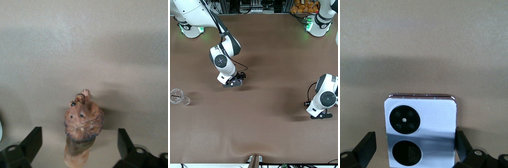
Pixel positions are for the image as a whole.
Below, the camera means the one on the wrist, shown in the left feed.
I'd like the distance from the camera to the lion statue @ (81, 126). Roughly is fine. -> That's 4 inches.
